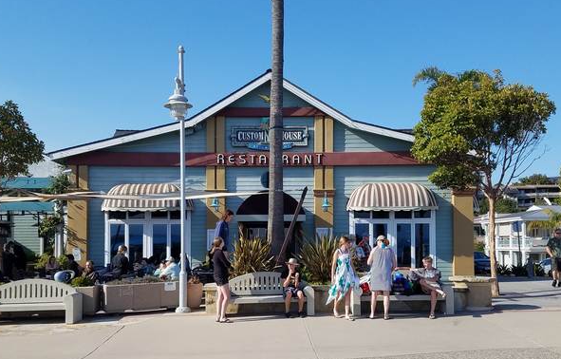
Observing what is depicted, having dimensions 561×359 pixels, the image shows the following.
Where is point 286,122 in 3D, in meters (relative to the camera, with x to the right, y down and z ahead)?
(0.18, -1.77, 19.48)

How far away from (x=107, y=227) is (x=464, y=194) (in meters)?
10.7

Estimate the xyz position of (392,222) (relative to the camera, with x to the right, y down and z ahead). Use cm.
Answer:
(337, 130, 1901)

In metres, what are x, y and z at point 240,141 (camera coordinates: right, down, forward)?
(-1.22, -1.15, 19.44)

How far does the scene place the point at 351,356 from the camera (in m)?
7.86

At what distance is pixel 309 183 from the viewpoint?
1941cm

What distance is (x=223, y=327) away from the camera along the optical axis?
10395 millimetres

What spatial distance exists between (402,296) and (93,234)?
1099 cm

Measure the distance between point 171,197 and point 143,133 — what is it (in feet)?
11.8

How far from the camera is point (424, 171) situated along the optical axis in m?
19.3

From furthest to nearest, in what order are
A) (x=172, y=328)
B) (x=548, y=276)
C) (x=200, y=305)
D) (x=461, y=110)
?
(x=548, y=276)
(x=461, y=110)
(x=200, y=305)
(x=172, y=328)

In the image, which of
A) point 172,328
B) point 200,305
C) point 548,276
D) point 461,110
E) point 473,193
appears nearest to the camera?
point 172,328

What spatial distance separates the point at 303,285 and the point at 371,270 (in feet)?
4.38

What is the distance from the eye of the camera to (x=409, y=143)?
19.2 m

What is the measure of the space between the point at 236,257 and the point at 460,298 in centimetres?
435

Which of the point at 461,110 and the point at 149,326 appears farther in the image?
the point at 461,110

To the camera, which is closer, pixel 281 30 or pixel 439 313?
pixel 439 313

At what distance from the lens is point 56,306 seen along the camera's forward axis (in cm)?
1126

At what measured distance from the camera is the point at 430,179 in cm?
1760

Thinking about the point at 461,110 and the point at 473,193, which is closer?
the point at 461,110

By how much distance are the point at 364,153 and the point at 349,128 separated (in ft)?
2.92

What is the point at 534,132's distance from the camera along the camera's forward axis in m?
16.0

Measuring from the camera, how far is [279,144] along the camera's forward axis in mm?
13547
